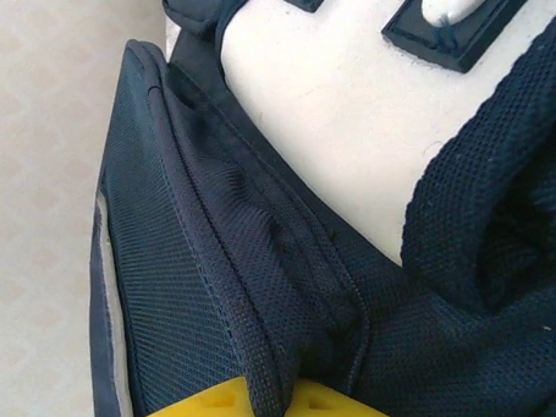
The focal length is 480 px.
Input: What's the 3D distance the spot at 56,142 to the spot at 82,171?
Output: 1.7 in.
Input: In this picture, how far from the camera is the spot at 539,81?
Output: 2.6 in.
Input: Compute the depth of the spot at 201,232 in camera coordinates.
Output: 3.7 in.
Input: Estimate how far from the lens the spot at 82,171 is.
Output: 21.6 in.
